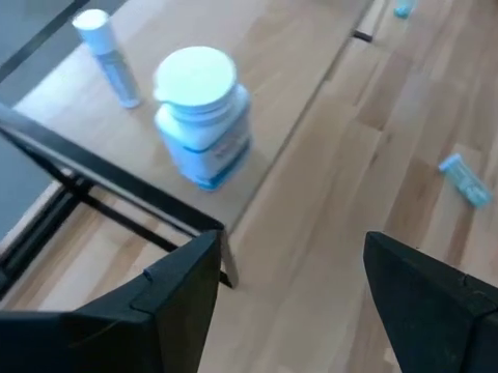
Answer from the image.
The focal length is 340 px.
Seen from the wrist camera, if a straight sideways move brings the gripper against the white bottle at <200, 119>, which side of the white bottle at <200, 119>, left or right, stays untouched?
Left.
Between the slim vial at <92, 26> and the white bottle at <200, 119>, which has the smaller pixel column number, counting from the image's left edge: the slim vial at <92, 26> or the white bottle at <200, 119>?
The slim vial.
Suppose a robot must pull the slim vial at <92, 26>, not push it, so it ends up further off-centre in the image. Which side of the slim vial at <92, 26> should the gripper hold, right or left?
Left.
